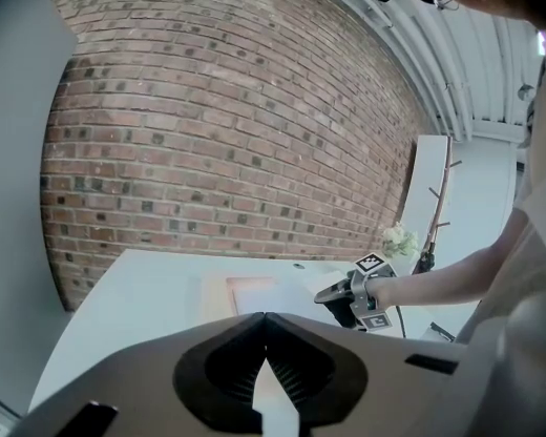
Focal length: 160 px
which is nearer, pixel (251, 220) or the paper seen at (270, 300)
paper seen at (270, 300)
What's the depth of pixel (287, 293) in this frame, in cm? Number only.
48.4
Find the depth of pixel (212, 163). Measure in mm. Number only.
545
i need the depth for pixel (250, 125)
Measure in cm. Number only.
56.9
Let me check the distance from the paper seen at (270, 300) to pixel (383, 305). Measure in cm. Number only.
29.6
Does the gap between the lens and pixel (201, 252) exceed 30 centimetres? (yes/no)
yes
